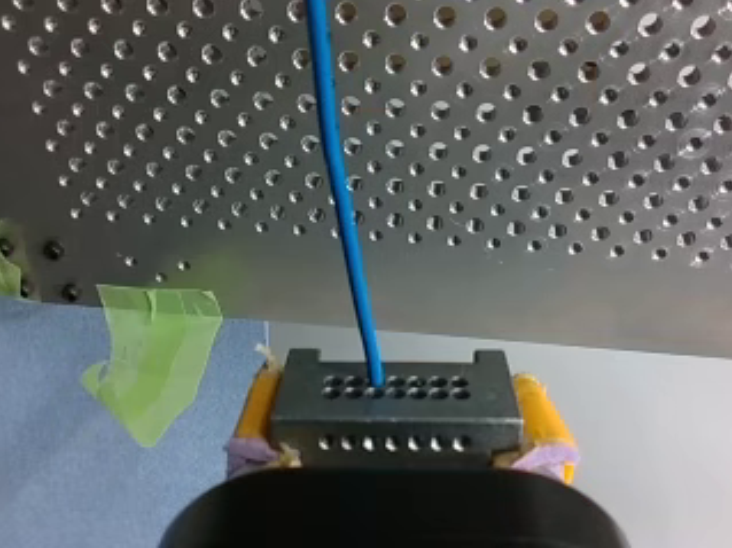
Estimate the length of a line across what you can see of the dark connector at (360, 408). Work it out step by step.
Real size ≈ 4.0 cm
Edge pixels: (272, 407), (517, 410)
Apparent size = √((517 − 272)² + (410 − 407)²) = 245 px
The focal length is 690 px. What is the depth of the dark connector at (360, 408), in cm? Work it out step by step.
Depth = focal length × real size / apparent size = 690 × 4.0 / 245 = 11.3 cm
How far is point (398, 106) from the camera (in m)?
0.31
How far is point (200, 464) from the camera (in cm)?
53.8
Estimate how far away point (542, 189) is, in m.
0.33
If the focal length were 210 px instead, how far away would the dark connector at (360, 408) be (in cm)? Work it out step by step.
Depth = focal length × real size / apparent size = 210 × 4.0 / 245 = 3.4 cm
